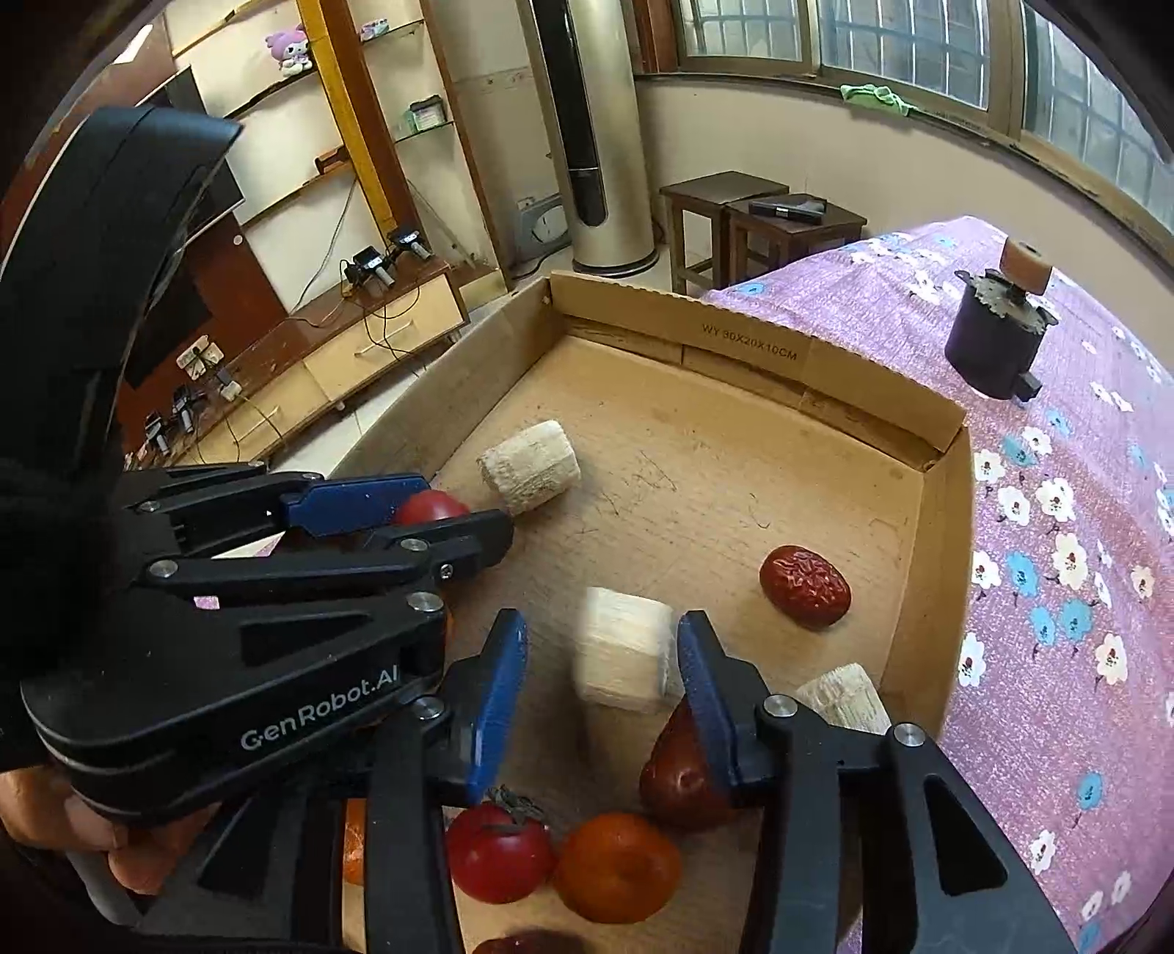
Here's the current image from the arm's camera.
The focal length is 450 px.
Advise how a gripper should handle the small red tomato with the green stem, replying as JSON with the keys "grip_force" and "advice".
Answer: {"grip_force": "gentle", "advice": "Close the jaws slowly around its sides and avoid squeezing, since the skin can split."}
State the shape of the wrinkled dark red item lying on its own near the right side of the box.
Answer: Oval
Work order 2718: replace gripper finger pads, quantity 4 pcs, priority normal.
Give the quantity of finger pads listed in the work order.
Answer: 4 pcs
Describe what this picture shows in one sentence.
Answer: Black grippers with blue pads reach into an open cardboard box holding pale cut chunks, red and orange produce and a wrinkled dark red fruit, in a room with a flowered purple cloth, stools and shelves.
